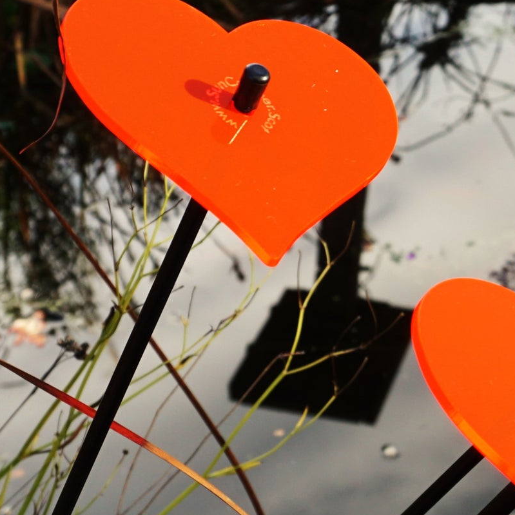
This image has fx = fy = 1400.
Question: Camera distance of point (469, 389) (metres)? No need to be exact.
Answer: about 0.39 metres

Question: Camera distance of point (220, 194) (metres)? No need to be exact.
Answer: about 0.39 metres

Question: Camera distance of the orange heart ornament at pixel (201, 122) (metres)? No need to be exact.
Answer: about 0.40 metres

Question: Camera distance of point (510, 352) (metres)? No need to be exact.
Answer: about 0.40 metres

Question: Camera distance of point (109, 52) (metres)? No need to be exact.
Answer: about 0.40 metres

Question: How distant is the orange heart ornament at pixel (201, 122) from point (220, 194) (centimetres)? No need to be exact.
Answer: about 3 centimetres

